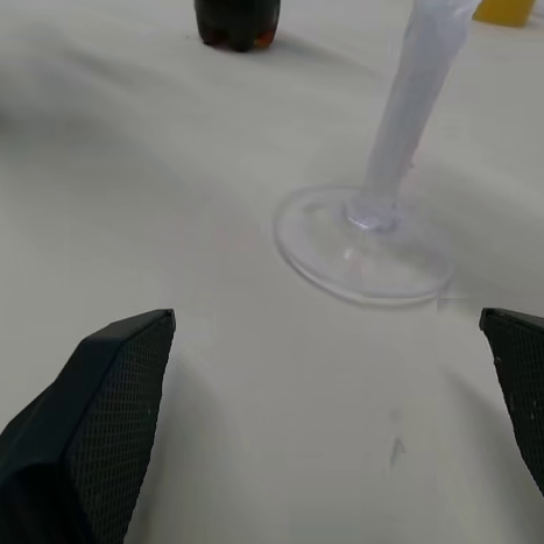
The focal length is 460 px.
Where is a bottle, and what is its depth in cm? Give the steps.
Position in the image: (239, 23)
Edges: (198, 26), (276, 26)
Size in pixels = 276 - 198 = 78 px
True size ≈ 5.6 cm
Distance from the camera = focal length * true size / size in pixels = 460 * 5.6 / 78 = 33.0 cm
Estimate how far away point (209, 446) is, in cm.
10.8
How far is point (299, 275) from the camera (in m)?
0.165
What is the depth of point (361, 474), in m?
0.109
